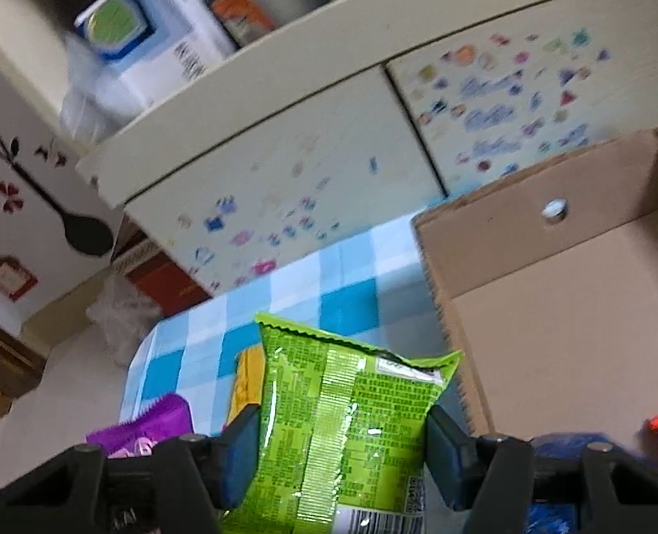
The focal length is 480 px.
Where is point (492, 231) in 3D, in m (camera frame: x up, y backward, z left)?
(0.024, -0.308, -0.108)

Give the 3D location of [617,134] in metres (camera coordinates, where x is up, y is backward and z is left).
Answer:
(0.128, -0.379, -0.264)

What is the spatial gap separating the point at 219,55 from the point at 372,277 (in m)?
0.226

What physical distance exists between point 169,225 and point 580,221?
35.1 centimetres

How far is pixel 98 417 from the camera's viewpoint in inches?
37.97

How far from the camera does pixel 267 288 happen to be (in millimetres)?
472

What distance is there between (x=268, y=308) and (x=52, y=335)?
1.125 metres

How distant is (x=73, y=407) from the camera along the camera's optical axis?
1042 millimetres

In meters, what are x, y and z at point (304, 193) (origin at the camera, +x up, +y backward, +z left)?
(0.065, -0.423, 0.022)

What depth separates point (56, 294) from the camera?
3.841ft

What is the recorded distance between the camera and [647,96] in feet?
1.148

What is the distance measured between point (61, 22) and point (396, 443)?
479 mm

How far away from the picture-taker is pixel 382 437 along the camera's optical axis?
4.87 inches

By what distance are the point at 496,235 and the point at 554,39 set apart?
17.3 centimetres

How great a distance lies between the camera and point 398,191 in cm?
42.3

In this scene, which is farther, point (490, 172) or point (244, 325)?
point (244, 325)

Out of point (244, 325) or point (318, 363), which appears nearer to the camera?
point (318, 363)

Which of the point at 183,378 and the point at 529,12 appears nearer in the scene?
the point at 529,12

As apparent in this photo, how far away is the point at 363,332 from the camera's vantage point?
37.5cm

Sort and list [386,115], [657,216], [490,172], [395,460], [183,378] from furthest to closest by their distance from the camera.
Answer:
[183,378], [490,172], [386,115], [657,216], [395,460]

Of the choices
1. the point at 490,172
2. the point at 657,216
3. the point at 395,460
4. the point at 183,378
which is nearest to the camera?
the point at 395,460

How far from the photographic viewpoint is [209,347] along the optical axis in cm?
46.2

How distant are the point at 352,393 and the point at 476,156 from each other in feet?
1.067
